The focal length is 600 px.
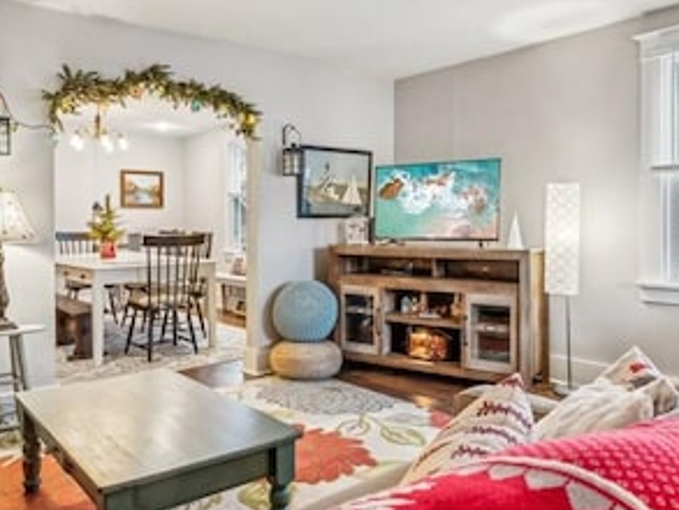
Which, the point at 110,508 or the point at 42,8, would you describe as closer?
the point at 110,508

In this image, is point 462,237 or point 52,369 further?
point 462,237

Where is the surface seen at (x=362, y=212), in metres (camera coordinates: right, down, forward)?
(0.19, -0.38, 5.11)

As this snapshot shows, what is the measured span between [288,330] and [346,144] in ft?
5.35

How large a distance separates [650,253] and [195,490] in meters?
3.10

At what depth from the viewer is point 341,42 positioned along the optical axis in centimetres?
422

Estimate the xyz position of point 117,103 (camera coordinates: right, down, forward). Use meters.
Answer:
(-1.41, -0.97, 3.68)

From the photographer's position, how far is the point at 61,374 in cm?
436

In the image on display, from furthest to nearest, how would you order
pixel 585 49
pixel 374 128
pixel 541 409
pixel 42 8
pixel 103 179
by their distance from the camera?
pixel 103 179 > pixel 374 128 > pixel 585 49 > pixel 42 8 > pixel 541 409

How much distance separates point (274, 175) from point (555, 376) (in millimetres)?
2471

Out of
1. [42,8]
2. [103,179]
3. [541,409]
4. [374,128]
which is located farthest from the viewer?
[103,179]

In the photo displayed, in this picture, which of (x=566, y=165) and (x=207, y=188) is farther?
(x=207, y=188)

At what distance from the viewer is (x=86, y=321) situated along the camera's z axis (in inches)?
198

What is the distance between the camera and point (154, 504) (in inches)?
70.7

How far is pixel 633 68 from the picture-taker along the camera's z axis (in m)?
3.78

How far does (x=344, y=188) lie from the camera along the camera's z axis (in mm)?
4955

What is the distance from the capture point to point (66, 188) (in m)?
7.49

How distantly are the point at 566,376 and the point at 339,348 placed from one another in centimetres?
161

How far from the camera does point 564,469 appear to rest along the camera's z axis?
64cm

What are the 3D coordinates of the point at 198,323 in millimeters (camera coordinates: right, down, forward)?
(-1536, 715, 6445)

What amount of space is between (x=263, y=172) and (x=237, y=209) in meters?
3.28

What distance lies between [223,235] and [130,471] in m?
6.22

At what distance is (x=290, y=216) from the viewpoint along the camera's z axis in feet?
15.3
